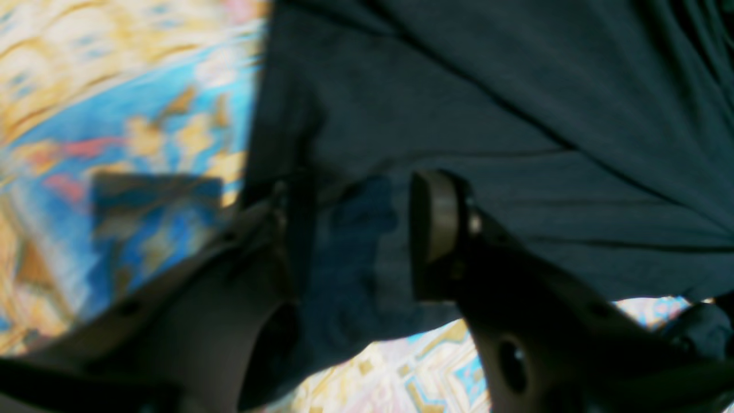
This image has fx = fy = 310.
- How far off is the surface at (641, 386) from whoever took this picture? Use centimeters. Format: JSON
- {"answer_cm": 4.3}
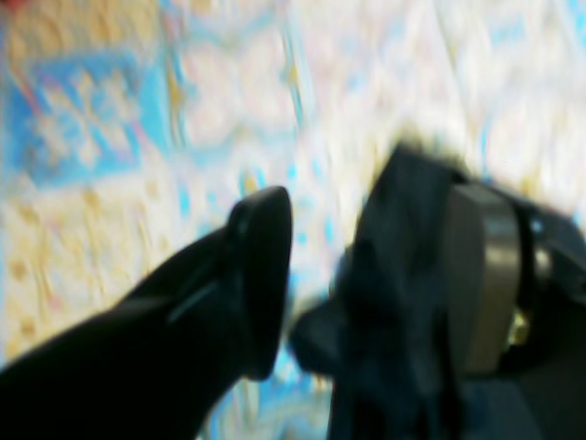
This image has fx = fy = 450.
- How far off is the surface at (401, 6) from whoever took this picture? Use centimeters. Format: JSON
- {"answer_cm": 29.7}
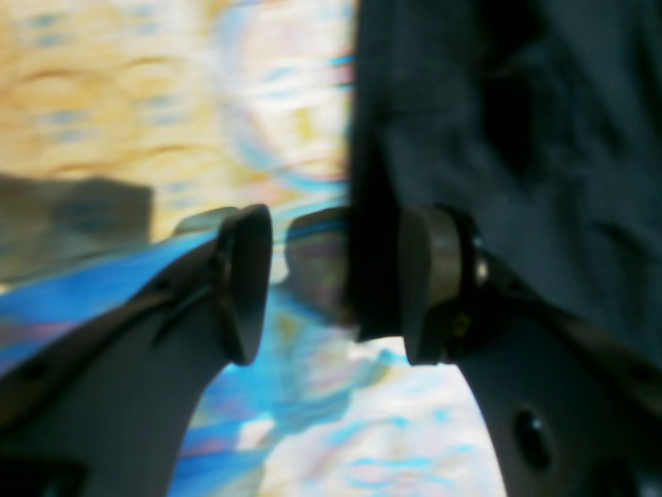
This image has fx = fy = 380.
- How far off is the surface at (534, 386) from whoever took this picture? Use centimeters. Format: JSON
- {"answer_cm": 6.7}
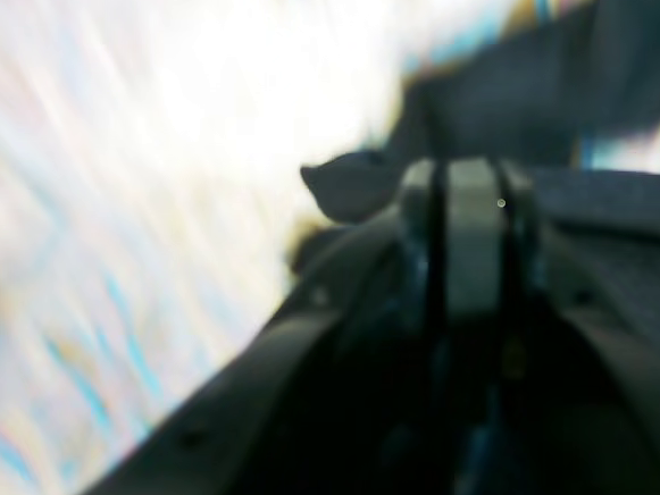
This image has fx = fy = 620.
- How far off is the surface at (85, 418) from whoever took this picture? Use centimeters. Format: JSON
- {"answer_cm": 23.5}
